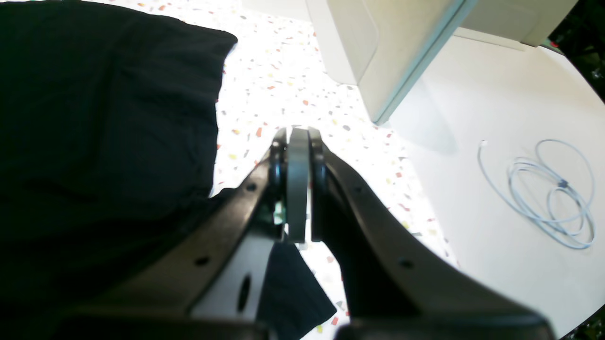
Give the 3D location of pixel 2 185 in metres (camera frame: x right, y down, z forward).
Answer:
(-0.304, 0.015, 0.256)

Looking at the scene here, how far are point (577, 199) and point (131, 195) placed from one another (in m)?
0.755

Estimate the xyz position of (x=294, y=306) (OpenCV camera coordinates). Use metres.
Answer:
(-0.009, 0.142, 0.271)

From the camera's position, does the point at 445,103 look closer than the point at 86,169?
No

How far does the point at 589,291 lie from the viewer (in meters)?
0.378

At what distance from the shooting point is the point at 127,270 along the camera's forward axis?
0.247 meters

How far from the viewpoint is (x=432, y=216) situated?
15.09 inches

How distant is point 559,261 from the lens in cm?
39.7

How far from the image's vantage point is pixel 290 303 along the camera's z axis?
0.271 metres

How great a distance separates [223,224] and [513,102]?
32.87 inches

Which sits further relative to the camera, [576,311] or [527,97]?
[527,97]

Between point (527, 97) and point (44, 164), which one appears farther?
point (527, 97)

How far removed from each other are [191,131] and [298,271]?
0.746 ft

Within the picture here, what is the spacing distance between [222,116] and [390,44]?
0.284 m

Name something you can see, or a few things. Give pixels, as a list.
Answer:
- coiled white cable [548, 193]

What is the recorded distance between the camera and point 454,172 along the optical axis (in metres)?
0.450

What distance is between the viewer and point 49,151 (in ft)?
0.939

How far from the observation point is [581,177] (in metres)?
0.546
